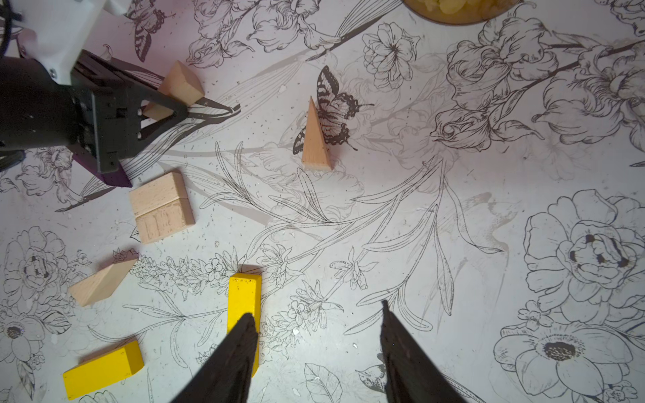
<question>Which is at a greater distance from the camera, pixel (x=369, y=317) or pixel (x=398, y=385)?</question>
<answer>pixel (x=369, y=317)</answer>
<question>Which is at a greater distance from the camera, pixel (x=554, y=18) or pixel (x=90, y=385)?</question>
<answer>pixel (x=90, y=385)</answer>
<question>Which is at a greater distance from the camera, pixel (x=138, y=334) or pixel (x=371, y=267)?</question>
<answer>pixel (x=138, y=334)</answer>
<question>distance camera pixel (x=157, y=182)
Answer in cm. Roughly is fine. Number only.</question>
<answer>25</answer>
